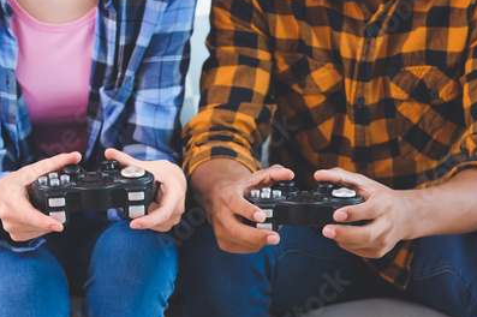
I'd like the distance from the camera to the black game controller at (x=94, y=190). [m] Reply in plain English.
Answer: The range from the camera to the black game controller at (x=94, y=190) is 1.3 m.
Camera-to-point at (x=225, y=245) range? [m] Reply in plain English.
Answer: The distance from the camera to the point at (x=225, y=245) is 1.4 m.
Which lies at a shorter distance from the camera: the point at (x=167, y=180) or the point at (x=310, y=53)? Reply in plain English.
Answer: The nearer to the camera, of the point at (x=167, y=180) and the point at (x=310, y=53), is the point at (x=167, y=180).
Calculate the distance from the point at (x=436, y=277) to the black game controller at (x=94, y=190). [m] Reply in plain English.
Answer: Straight-line distance, the point at (x=436, y=277) to the black game controller at (x=94, y=190): 0.5 m.
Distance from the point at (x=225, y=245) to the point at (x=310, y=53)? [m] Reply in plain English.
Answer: The direct distance between the point at (x=310, y=53) and the point at (x=225, y=245) works out to 0.4 m.
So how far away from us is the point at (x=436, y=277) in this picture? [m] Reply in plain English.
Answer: The point at (x=436, y=277) has a depth from the camera of 1.5 m.
